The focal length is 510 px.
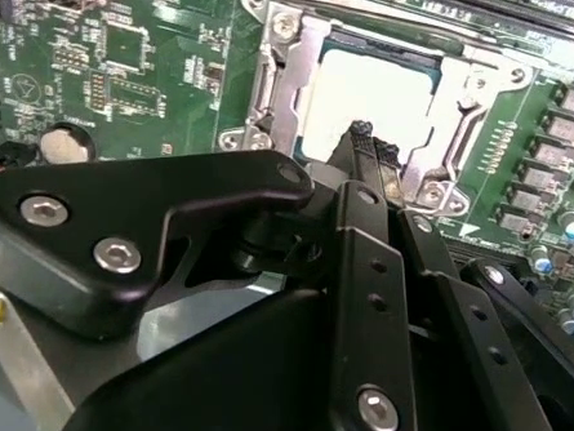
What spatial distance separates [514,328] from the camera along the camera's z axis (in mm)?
104

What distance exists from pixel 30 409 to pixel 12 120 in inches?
7.03

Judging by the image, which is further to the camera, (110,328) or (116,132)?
(116,132)

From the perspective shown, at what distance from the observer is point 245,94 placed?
193 mm

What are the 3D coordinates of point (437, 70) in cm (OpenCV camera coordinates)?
(5.2, -5.0, 17.0)

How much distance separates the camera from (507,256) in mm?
210

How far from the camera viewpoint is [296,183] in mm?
111

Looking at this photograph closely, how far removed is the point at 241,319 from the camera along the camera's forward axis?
0.079m

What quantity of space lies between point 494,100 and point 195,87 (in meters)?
0.110

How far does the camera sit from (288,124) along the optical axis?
189 millimetres

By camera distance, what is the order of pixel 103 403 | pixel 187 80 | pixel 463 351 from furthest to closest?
pixel 187 80
pixel 463 351
pixel 103 403

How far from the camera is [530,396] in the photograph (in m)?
0.076

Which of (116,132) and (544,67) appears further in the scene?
(116,132)

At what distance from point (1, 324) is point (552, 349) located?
0.096m

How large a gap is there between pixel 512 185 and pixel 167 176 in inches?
5.76

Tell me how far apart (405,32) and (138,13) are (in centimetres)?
9.5

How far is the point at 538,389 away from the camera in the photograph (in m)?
0.096

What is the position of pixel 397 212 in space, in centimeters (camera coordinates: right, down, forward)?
(2.8, -0.1, 12.6)

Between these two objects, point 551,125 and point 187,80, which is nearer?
point 551,125

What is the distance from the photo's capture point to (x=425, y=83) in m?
0.171

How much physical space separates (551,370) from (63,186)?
9.3 centimetres

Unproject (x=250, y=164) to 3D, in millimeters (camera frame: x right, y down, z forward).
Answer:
(-7, -11, 109)

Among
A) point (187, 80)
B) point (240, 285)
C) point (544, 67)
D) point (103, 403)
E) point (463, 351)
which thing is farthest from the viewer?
point (187, 80)
